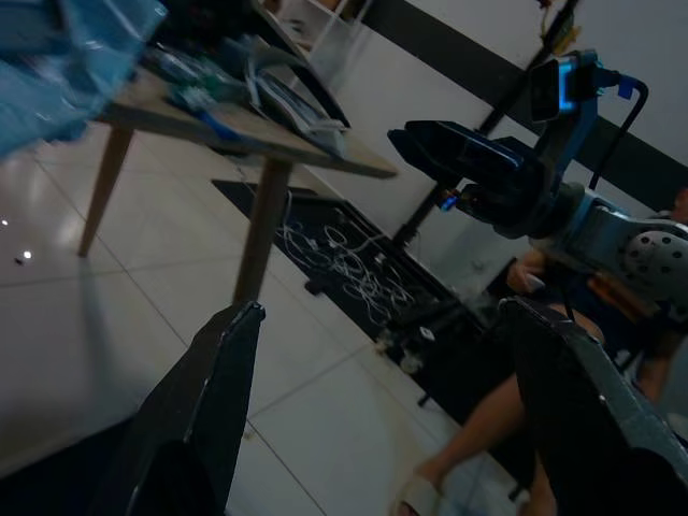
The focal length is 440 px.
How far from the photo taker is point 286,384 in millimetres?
1264

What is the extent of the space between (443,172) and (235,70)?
13.33 inches

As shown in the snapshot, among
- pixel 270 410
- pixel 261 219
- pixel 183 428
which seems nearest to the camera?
pixel 183 428

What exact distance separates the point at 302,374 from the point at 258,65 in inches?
38.22

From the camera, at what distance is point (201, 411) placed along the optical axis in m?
0.069

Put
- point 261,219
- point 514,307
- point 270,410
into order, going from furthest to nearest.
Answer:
point 270,410, point 261,219, point 514,307

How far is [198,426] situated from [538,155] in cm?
31.6

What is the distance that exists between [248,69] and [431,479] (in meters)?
1.098

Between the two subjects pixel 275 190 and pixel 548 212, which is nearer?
pixel 548 212

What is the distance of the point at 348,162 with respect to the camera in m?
0.603

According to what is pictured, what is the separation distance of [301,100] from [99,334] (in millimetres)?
731

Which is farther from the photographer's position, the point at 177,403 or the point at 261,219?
the point at 261,219

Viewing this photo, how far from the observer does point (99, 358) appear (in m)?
0.962

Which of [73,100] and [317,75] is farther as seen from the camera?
[317,75]

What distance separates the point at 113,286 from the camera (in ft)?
3.746

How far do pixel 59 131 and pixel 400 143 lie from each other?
8.25 inches

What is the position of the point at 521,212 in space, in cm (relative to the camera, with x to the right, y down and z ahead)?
(12.2, -3.1, 31.3)

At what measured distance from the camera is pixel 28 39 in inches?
9.93

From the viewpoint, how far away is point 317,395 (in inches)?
51.57

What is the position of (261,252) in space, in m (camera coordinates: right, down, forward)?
(-0.147, -0.006, 0.734)

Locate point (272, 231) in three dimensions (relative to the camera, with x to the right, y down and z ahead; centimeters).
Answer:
(-12.8, -4.0, 73.0)

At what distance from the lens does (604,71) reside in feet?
0.983

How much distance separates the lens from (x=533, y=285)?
1300mm
